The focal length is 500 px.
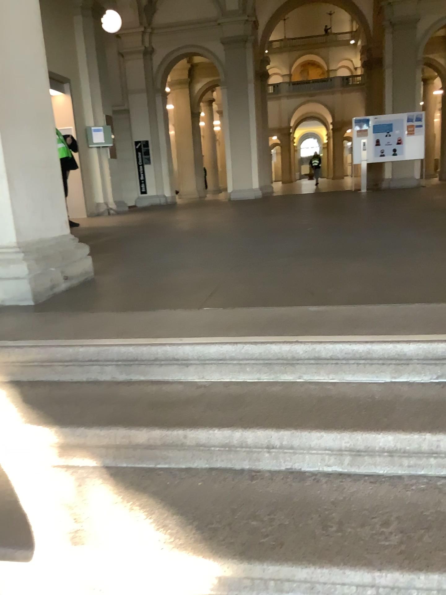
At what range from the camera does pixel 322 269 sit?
2705mm

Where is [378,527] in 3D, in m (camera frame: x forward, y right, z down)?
(1.18, 0.37, 0.56)

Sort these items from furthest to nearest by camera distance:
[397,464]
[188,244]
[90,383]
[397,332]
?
[188,244] → [90,383] → [397,332] → [397,464]

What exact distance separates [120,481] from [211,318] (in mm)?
695

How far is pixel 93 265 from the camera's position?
11.2 feet

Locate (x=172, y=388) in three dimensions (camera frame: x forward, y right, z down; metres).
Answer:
(1.67, -0.17, 0.33)

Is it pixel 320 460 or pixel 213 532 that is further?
pixel 320 460

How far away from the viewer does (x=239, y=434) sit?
1.37 metres

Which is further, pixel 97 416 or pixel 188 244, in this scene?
pixel 188 244

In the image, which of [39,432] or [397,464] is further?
[39,432]

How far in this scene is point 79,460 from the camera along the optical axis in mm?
1500

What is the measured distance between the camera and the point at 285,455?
4.53 ft

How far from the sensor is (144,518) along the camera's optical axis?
1262mm

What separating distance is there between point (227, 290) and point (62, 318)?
76cm

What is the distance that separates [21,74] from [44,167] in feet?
1.49

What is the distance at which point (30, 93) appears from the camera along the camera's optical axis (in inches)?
99.3

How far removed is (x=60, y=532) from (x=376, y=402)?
3.08ft

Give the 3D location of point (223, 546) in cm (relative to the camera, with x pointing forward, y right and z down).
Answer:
(115, 0, 59)

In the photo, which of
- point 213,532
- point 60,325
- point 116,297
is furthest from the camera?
point 116,297

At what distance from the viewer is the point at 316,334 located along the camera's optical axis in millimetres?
1638

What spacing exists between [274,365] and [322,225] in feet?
10.7

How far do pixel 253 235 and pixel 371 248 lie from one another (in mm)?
1282

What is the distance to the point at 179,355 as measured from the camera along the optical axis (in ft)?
5.59
